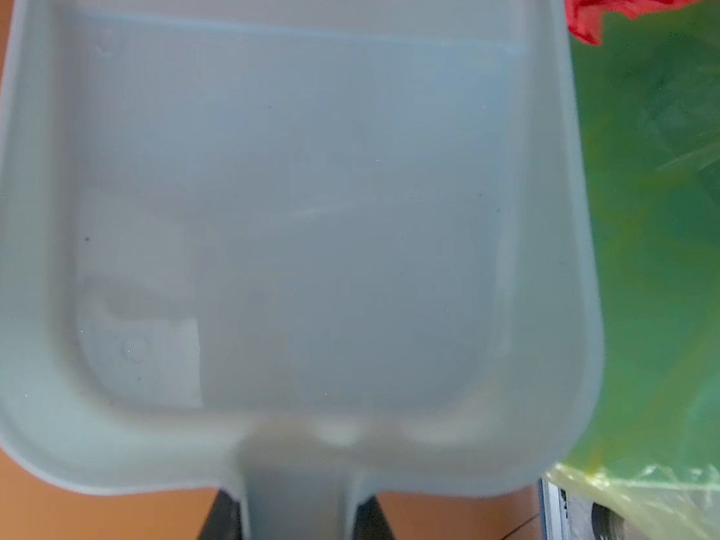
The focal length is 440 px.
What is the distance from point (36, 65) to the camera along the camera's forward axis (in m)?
0.085

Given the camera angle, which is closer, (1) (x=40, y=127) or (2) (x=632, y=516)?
(1) (x=40, y=127)

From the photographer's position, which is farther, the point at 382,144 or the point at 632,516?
the point at 632,516

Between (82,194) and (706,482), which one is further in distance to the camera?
(706,482)

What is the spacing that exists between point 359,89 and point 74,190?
0.071 metres

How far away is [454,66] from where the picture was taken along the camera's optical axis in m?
0.109

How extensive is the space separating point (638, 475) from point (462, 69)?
0.104m

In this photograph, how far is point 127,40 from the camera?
0.307ft

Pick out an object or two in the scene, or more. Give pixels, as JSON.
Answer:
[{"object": "dustpan", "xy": [280, 212]}]

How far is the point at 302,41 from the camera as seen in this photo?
4.00 inches

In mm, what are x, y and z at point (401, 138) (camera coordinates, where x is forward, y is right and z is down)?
(109, 9, -31)

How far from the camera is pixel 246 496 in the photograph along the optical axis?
7.6 centimetres

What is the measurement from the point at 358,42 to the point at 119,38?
57 millimetres

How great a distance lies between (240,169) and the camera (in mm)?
101

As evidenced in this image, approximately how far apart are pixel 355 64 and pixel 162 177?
0.053m

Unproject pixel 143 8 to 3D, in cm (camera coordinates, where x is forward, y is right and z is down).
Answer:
(9.4, -5.1, -5.8)

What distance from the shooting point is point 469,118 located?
0.111 metres

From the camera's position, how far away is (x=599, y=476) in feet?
0.429
